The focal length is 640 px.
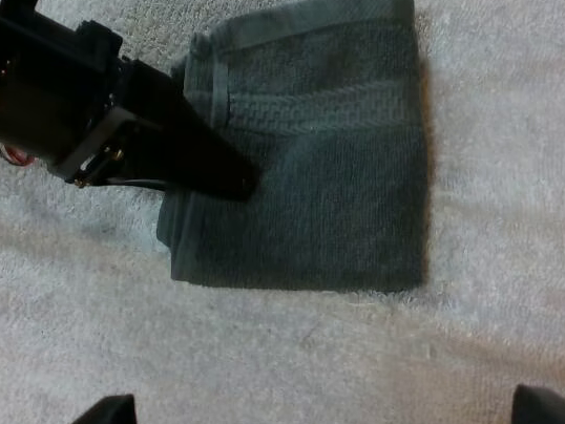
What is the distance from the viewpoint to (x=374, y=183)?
0.355m

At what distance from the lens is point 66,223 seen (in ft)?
1.319

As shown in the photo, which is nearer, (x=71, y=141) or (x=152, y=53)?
(x=71, y=141)

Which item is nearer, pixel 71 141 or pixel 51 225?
pixel 71 141

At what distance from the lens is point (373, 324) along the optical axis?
13.55 inches

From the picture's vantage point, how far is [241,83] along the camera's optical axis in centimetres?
38.7

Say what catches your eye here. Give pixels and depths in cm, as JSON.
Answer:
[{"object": "folded towel", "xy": [339, 156], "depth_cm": 36.2}]

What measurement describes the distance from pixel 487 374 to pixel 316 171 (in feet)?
0.461

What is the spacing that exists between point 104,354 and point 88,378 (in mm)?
16

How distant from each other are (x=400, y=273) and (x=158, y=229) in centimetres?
14.6

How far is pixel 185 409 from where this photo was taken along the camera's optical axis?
0.350 m

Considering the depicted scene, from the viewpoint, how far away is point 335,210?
35.5 centimetres

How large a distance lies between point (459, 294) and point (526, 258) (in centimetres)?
4.0

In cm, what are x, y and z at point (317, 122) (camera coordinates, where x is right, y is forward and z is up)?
(2.0, 37.2, 5.2)

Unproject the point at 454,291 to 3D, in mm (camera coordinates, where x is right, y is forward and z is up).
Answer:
(93, 346, -43)

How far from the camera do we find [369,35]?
1.232ft

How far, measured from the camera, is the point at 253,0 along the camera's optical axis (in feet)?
1.404
